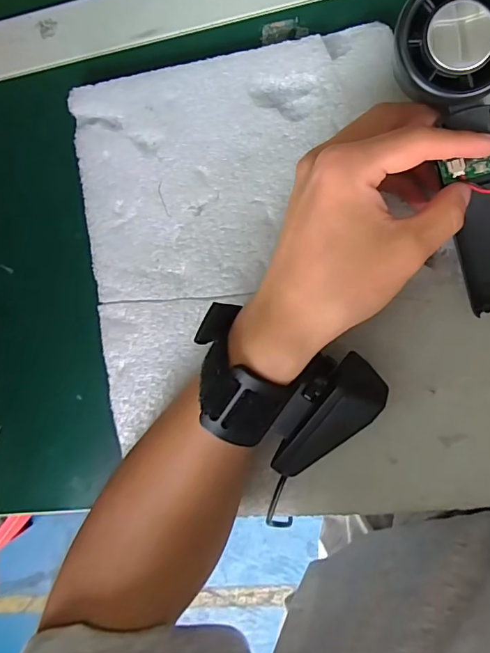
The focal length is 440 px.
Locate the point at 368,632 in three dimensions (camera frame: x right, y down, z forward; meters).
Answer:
(0.069, 0.150, 0.271)

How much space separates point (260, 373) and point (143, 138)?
0.166m

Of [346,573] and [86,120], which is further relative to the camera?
[346,573]

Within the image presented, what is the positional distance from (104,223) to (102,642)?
8.43 inches

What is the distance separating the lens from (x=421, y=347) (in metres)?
0.251

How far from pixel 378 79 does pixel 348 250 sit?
11.6cm

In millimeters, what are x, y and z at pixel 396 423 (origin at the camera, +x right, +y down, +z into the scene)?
(89, 52, 265)

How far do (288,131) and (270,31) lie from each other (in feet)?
0.218

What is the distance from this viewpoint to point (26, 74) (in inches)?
12.44

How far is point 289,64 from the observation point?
0.759 feet

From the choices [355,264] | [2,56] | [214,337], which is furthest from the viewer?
[2,56]

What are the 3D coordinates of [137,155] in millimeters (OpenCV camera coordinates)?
(-66, -109, 276)

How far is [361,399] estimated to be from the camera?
228mm

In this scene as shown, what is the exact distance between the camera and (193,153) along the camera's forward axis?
266mm

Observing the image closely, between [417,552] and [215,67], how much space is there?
0.319 meters

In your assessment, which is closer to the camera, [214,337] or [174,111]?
[214,337]

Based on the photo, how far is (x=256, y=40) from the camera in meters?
0.245

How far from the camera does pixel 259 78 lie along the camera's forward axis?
0.790 ft

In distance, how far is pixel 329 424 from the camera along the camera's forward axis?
0.240 metres

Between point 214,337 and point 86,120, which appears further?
point 86,120

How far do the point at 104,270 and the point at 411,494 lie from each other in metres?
0.229

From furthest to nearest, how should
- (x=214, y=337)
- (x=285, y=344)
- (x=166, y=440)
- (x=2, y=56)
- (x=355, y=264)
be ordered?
(x=2, y=56) → (x=166, y=440) → (x=214, y=337) → (x=285, y=344) → (x=355, y=264)

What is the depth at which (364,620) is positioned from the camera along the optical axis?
0.279m
